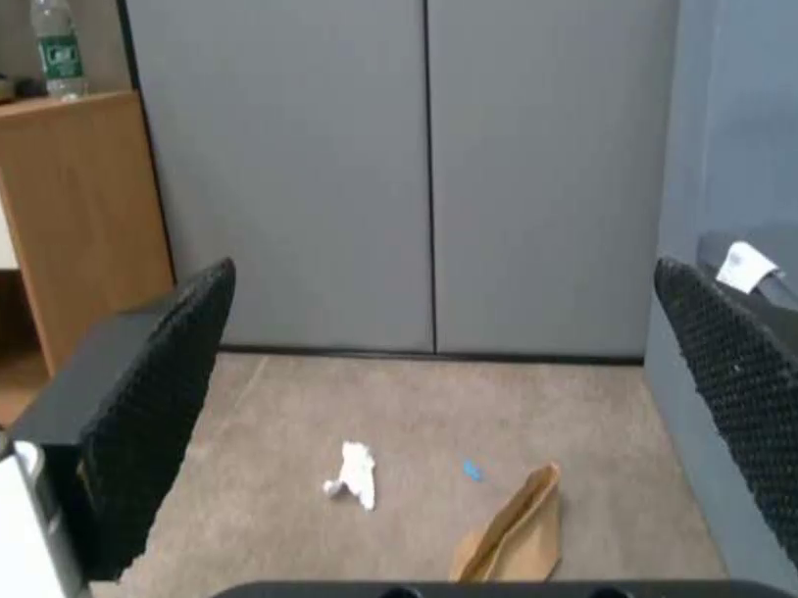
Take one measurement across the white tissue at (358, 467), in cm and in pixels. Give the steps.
Real size ≈ 7.2 cm
Edge pixels: (350, 491), (366, 446)
Size in pixels = sqrt((366 - 350)^2 + (491 - 446)^2) = 48 px
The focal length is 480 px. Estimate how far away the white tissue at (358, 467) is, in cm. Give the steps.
Depth = focal length * real size / size in pixels = 480 * 7.2 / 48 = 72.0 cm
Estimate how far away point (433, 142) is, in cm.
87.5
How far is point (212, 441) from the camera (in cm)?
85.3
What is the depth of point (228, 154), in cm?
94.5
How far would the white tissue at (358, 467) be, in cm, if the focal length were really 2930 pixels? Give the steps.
Depth = focal length * real size / size in pixels = 2930 * 7.2 / 48 = 439.5 cm
